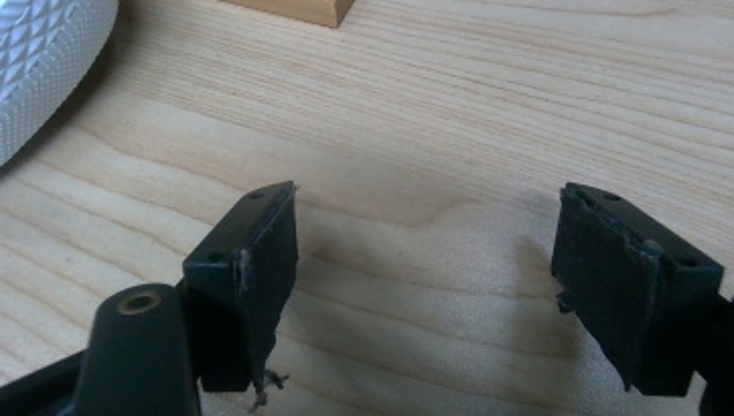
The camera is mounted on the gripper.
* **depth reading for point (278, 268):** 0.08 m
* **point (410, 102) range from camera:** 0.13 m
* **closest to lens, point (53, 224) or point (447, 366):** point (447, 366)
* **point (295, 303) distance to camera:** 0.11 m
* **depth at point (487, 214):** 0.11 m
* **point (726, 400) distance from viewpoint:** 0.06 m
